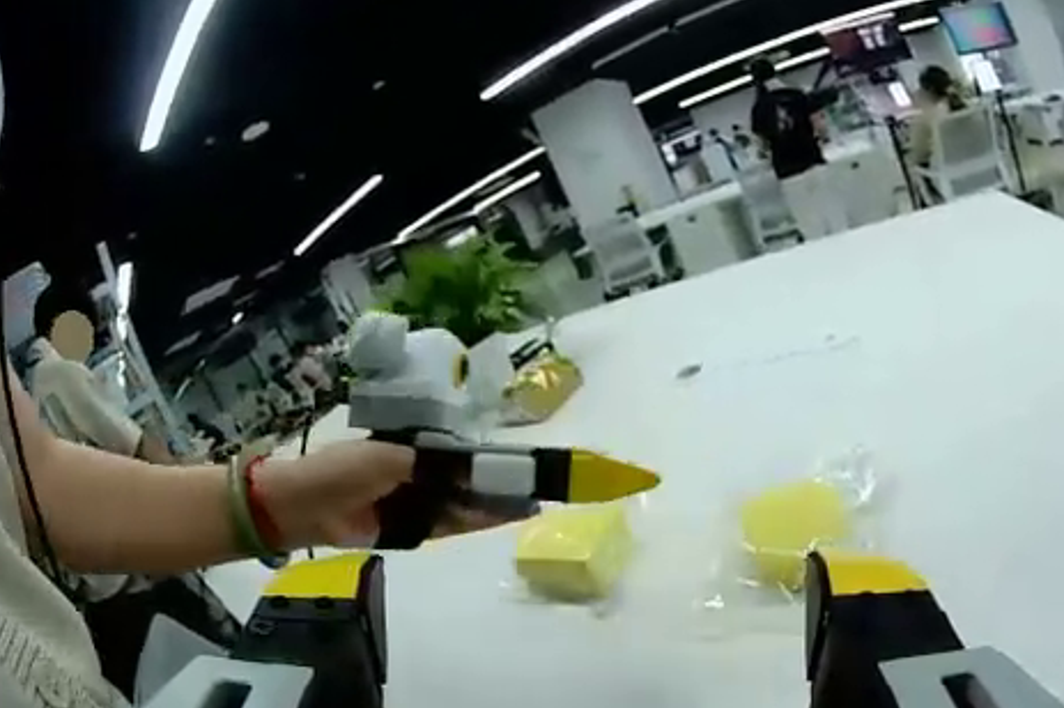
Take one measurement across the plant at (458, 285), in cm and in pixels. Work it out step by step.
True size ≈ 25.7 cm
Edges: (405, 267), (527, 310)
Size in pixels = √((527 - 405)² + (310 - 267)²) = 129 px
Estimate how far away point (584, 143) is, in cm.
533.4
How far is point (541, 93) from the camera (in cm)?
511.9
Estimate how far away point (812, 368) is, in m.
0.54
